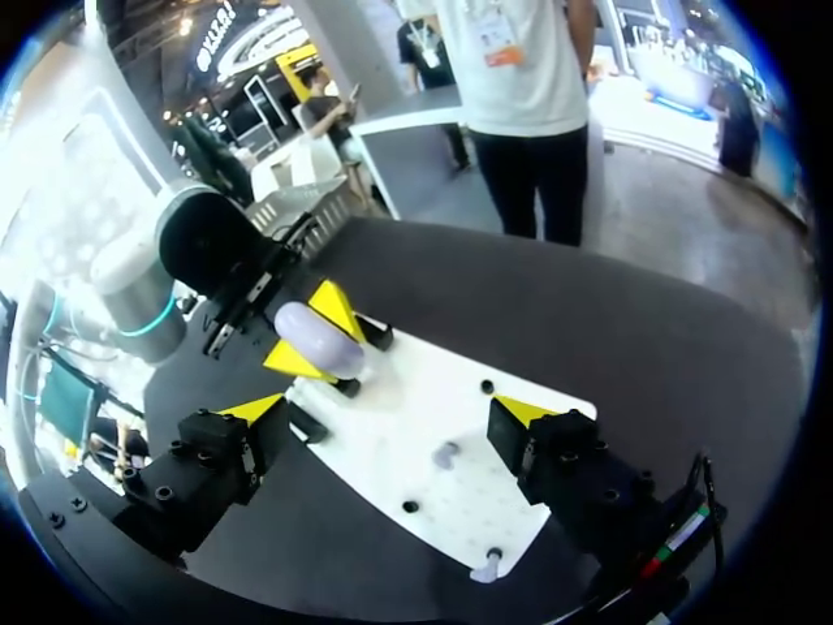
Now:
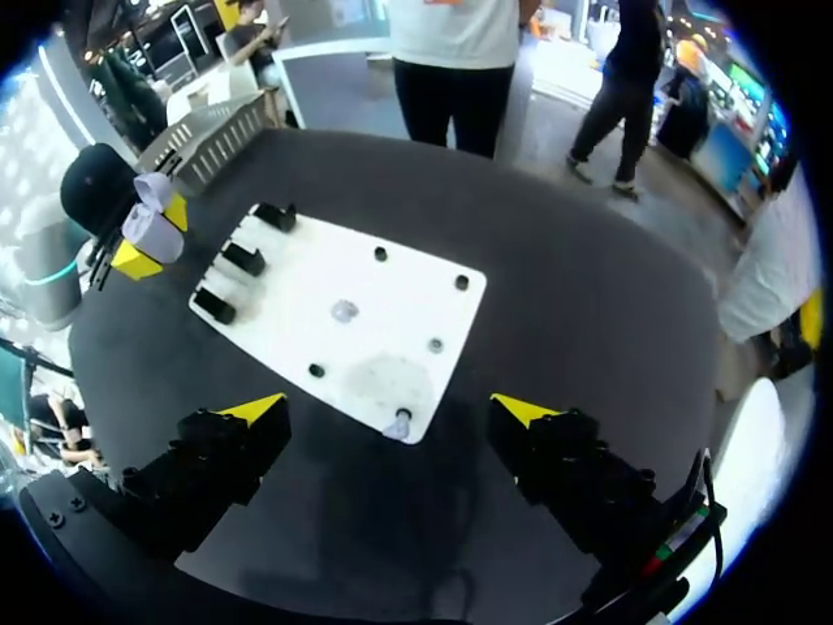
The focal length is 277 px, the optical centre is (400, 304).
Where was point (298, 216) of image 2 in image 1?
[395, 333]
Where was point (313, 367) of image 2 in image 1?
[407, 504]
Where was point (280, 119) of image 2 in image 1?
[366, 194]
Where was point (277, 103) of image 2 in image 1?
[361, 178]
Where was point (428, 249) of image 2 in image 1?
[537, 379]
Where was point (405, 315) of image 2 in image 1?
hidden
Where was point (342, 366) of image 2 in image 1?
[437, 504]
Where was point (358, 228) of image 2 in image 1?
[459, 348]
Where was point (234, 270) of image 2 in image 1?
[328, 388]
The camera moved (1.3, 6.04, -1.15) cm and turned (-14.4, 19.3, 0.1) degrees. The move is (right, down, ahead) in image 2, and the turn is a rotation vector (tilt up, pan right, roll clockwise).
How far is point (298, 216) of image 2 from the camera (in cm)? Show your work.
In image 1: (395, 333)
Lens distortion: too large to triangulate
Estimated depth: about 29.4 cm
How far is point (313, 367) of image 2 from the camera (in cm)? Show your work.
In image 1: (407, 504)
Lens distortion: too large to triangulate
Estimated depth: about 21.7 cm
